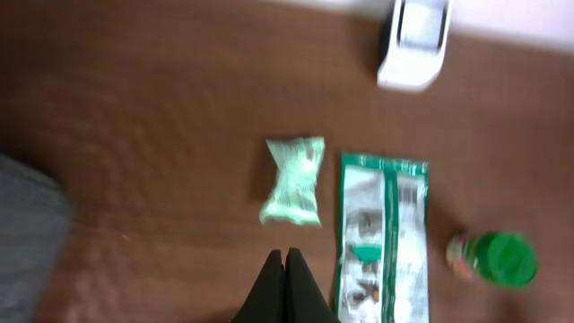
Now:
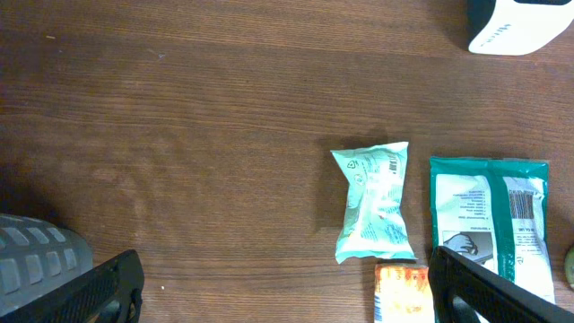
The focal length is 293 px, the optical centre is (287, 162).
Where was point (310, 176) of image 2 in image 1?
[250, 161]
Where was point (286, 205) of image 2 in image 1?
[229, 182]
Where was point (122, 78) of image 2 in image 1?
[114, 78]
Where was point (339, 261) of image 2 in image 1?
[262, 222]
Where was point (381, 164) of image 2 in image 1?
[300, 153]
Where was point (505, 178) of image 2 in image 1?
[397, 173]
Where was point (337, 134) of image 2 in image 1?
[274, 132]
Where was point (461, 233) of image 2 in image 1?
[359, 209]
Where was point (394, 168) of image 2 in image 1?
[310, 157]
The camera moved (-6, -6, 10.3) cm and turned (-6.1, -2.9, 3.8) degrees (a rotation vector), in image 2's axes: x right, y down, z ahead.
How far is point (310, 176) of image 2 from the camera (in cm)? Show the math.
Same point in image 1: (250, 161)
Lens distortion: small
With the camera's turn undone = (250, 161) rotated by (6.1, 2.9, -3.8) degrees = (264, 132)
Parallax in x = 264 - 310 = -46 px
Pixels from centre = 264 - 287 = -23 px
Depth = (focal length * move right - pixels from centre * move ahead) / parallax = (293 * (-6) - (-23) * 10.3) / (-46) = (-1758 - (-236.9)) / (-46) = -1521.1 / (-46) = 33.1 cm
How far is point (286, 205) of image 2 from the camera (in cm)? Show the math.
Same point in image 1: (229, 182)
Lens distortion: small
With the camera's turn undone = (229, 182) rotated by (6.1, 2.9, -3.8) degrees = (245, 154)
Parallax in y = 154 - 205 = -51 px
Pixels from centre = 154 - 162 = -8 px
Depth = (focal length * move down - pixels from centre * move ahead) / parallax = (293 * (-6) - (-8) * 10.3) / (-51) = (-1758 - (-82.4)) / (-51) = -1675.6 / (-51) = 32.9 cm
